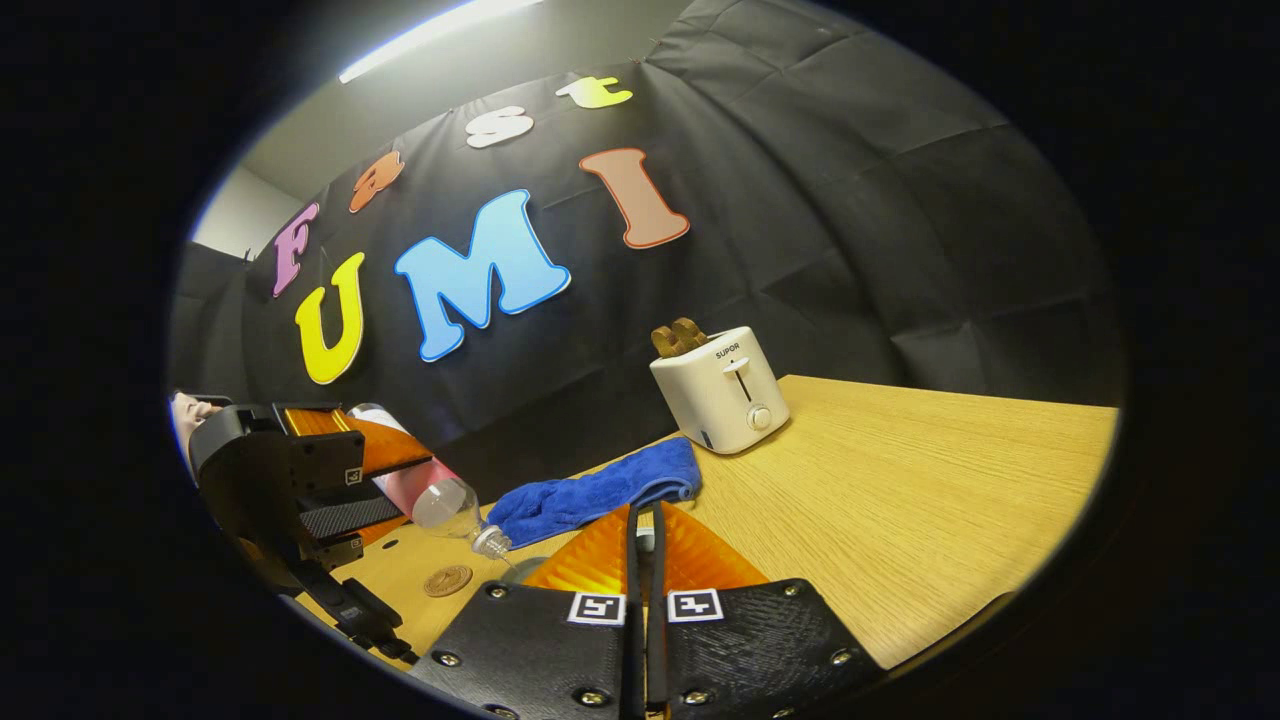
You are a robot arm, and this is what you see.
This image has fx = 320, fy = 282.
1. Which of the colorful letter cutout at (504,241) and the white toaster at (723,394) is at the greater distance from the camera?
colorful letter cutout
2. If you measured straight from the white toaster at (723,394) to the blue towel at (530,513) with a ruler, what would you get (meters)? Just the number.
0.337
